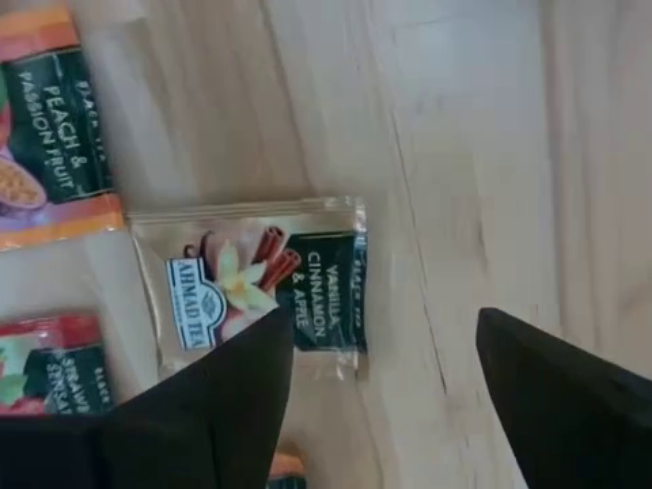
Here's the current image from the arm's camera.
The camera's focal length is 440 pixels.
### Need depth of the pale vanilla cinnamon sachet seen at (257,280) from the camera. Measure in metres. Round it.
0.15

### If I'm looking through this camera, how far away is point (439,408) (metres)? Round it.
0.17

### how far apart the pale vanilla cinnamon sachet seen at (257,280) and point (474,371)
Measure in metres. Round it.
0.09

